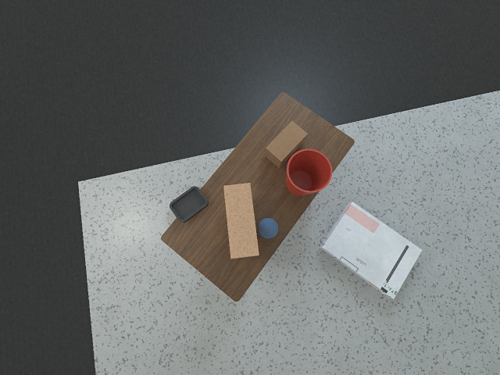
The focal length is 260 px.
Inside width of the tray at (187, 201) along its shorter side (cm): 4.0
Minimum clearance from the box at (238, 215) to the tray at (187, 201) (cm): 4.5
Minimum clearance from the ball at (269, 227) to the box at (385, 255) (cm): 9.1
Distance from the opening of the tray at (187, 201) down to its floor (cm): 0.8
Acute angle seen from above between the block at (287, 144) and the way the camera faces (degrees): 42
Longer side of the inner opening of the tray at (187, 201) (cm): 6.1
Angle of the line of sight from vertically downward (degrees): 13
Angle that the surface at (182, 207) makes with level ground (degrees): 0
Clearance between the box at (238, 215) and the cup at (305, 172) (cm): 7.0
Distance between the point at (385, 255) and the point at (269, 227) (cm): 23.1
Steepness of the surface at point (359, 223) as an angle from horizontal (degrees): 0
